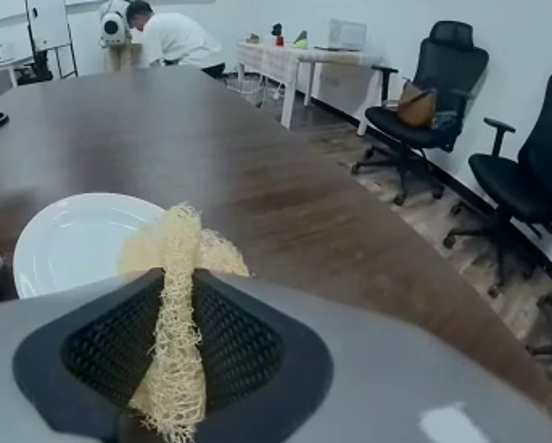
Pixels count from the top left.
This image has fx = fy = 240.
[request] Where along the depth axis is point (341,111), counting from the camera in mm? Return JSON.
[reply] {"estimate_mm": 2468}
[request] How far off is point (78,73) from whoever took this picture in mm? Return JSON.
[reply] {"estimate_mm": 2371}
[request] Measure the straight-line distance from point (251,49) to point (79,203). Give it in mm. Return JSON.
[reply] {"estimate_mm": 2078}
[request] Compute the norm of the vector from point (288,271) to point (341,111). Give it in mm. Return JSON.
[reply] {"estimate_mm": 2637}
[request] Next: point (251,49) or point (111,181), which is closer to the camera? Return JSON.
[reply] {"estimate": "point (111,181)"}
